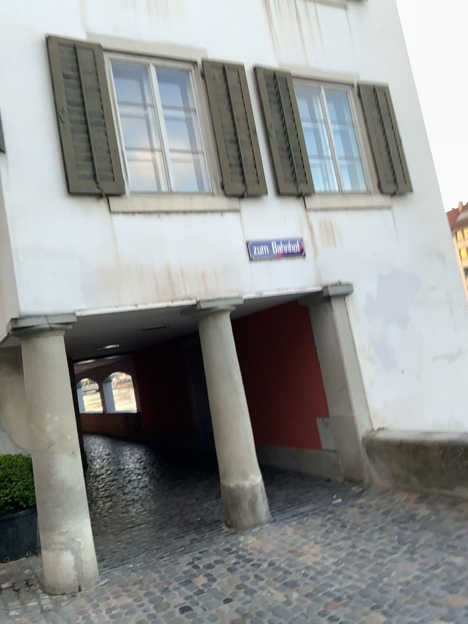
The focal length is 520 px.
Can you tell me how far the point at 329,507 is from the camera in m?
4.95

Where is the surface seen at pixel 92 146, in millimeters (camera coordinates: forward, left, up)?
(4762, 1282, 1453)

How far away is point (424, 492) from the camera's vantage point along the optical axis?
196 inches

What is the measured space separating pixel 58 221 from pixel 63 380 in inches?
54.7

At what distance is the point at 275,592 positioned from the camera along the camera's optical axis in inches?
138

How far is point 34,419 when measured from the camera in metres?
4.28

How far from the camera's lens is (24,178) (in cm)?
449

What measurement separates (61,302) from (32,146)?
1.39 metres

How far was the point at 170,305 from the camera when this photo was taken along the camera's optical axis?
4.93 meters

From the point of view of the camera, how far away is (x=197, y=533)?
4797mm

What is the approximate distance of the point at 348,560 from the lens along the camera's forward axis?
3.77m

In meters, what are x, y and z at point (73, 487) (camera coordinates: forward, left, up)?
(4.27, 1.31, -1.49)

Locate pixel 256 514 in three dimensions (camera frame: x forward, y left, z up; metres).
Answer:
(4.75, -0.21, -1.91)

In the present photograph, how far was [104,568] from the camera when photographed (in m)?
4.33

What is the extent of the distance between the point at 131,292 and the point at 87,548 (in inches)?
85.5
